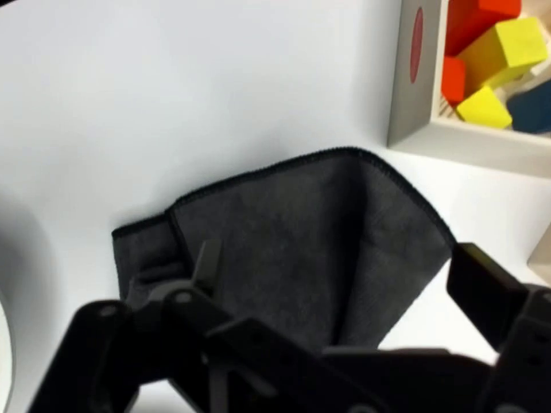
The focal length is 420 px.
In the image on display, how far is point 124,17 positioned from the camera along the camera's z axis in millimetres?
292

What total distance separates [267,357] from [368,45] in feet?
0.948

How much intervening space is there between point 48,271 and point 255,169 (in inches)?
6.00

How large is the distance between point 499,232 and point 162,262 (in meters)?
0.245

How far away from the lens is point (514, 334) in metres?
0.096

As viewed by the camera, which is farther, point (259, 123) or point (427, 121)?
point (259, 123)

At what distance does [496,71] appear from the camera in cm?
27.5

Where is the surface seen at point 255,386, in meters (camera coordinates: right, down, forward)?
(-0.004, 0.035, 0.082)

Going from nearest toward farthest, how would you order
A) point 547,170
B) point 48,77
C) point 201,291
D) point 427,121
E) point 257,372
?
point 257,372 < point 201,291 < point 427,121 < point 48,77 < point 547,170

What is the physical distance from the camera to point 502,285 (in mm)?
130

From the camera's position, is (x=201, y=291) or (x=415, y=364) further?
(x=201, y=291)

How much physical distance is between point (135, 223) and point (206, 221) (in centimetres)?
4.8

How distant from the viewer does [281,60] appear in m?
0.308

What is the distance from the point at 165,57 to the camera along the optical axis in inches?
11.57

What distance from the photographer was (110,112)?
0.930ft

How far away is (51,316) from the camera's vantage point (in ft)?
0.862

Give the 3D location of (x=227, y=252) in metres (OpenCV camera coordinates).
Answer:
(-0.031, 0.029, 0.268)

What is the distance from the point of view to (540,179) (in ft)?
1.085

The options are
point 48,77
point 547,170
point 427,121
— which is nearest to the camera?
point 427,121

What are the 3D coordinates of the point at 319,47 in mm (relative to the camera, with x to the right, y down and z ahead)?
(32, -117, 314)

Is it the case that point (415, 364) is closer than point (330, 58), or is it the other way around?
point (415, 364)

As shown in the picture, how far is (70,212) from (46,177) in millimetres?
29

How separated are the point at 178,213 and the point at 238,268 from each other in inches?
2.06
